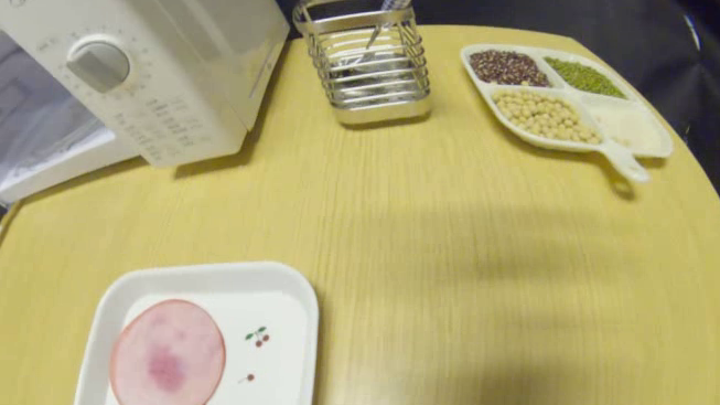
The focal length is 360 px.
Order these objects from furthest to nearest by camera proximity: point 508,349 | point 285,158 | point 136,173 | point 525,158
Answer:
1. point 136,173
2. point 285,158
3. point 525,158
4. point 508,349

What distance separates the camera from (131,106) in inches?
7.52

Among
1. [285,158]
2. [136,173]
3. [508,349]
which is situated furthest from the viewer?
[136,173]

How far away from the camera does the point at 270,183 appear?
23.9 centimetres

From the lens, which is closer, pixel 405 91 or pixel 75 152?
pixel 405 91

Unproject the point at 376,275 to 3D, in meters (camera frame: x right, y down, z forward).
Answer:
(0.009, 0.042, 0.178)

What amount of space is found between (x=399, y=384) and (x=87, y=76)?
0.844 feet

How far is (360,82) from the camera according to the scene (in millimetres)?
250

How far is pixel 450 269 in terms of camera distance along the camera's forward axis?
17.4 cm

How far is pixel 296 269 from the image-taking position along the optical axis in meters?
0.189

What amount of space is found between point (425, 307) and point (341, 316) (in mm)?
42

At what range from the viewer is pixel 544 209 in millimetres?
189

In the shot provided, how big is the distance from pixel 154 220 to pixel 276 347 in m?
0.161

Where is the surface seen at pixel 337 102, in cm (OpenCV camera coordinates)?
(-1.2, -8.3, 24.9)

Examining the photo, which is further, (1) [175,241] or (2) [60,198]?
(2) [60,198]

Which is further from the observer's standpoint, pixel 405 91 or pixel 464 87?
pixel 464 87

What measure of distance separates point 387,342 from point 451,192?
105mm

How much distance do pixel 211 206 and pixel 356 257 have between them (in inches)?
4.65

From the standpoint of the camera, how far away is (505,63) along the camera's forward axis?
0.897 ft

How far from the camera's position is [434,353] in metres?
0.146

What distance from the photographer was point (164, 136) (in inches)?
8.62

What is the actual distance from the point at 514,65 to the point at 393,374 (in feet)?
0.958

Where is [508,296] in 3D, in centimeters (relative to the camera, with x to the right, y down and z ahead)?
(7.6, 4.6, 15.9)
